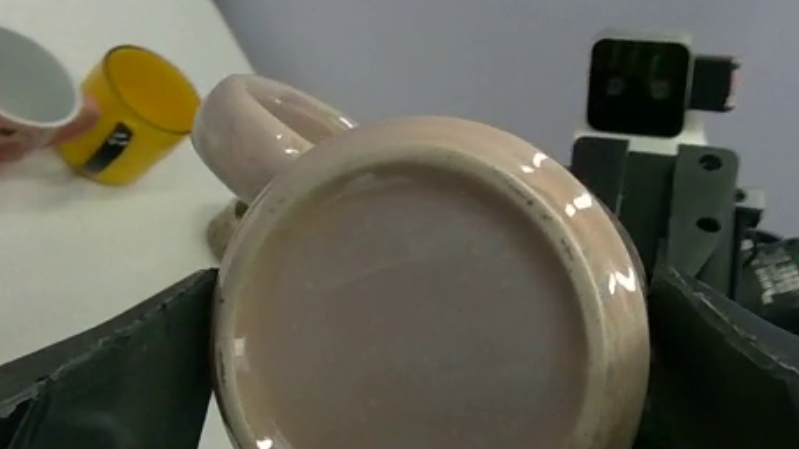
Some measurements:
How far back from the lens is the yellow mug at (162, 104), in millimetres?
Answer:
595 millimetres.
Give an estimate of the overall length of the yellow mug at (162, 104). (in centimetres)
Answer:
12 centimetres.
